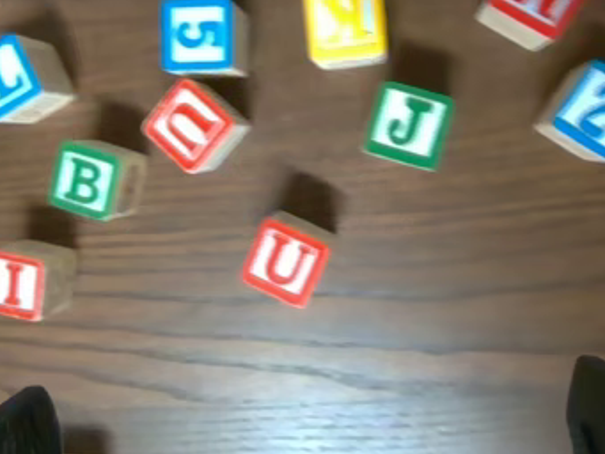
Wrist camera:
To head to the yellowish cube at <345, 15>, should the green cube at <412, 116> move down or up in the image? Answer: up
In this image, should the gripper shift left or right to narrow the gap between itself and the green cube at <412, 116>? Answer: right
Horizontally, does moving the gripper right lead toward the yellowish cube at <345, 15>? True or false? Answer: true
